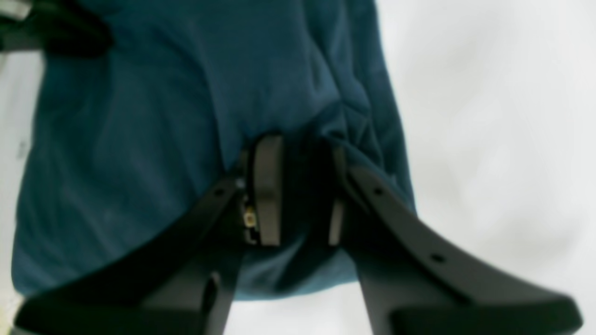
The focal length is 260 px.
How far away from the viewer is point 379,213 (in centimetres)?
7.1

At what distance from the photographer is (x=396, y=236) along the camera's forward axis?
0.205ft

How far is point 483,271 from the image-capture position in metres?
0.052

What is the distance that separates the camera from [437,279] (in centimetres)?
5.0

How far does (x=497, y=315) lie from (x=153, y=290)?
59mm

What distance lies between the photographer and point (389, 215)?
0.071 metres

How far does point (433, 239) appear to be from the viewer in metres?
0.062

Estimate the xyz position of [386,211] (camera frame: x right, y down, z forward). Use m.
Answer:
(0.025, 0.012, 0.072)

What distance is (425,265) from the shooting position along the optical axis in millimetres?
54

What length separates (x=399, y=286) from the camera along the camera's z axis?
0.063 m

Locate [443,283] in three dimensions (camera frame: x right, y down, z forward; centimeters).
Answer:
(2.8, 2.3, 4.9)

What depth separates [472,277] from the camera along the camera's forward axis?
51 millimetres

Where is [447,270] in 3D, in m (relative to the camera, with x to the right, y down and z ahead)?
(0.031, 0.021, 0.052)
